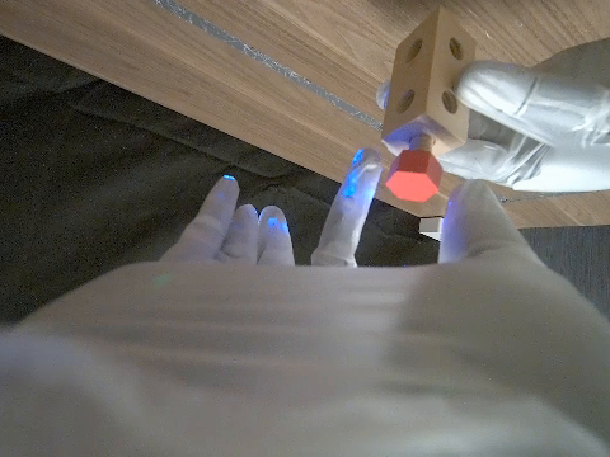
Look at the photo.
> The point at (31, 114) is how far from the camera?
45.9cm
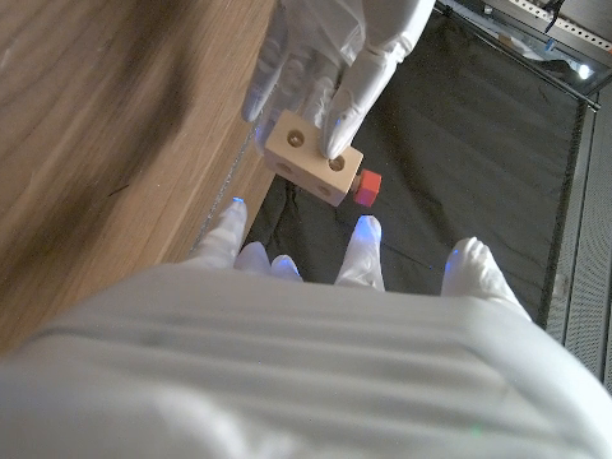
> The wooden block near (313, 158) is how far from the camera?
19.9cm
